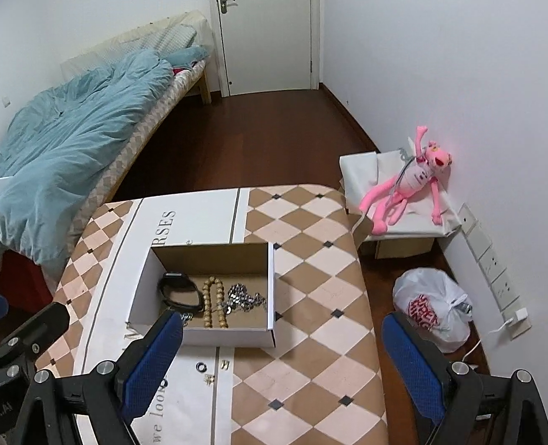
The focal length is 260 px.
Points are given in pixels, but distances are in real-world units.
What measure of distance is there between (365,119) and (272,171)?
2.208 feet

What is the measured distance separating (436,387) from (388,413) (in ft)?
2.410

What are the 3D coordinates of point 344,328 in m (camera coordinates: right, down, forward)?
(0.093, 0.140, 0.312)

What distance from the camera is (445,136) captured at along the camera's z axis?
709 mm

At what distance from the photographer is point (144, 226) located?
0.473 metres

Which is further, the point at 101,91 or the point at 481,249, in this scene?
the point at 101,91

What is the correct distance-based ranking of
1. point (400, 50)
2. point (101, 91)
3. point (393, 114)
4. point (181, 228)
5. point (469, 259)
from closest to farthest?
point (181, 228)
point (469, 259)
point (400, 50)
point (393, 114)
point (101, 91)

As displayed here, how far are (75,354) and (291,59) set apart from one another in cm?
252.3

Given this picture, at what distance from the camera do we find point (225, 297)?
0.355m

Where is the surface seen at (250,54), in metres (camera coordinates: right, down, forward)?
(-0.220, -1.543, 1.988)

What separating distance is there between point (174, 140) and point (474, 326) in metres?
1.994

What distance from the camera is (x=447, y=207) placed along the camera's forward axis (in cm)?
72.7

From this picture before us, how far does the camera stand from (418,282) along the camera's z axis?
697 millimetres

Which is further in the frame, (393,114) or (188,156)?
(188,156)

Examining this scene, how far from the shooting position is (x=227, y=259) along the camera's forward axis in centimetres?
35.7

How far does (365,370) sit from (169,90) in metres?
1.456

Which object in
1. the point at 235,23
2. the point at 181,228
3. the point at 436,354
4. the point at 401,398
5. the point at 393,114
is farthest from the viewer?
the point at 235,23

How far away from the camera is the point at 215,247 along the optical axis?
340 mm

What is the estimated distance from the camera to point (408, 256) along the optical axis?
2.661 ft

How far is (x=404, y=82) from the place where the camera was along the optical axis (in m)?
0.885

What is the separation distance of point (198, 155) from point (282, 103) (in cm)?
98.8

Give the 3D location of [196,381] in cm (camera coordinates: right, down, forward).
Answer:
(-10.1, 19.9, 27.2)

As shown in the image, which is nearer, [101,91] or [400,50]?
[400,50]
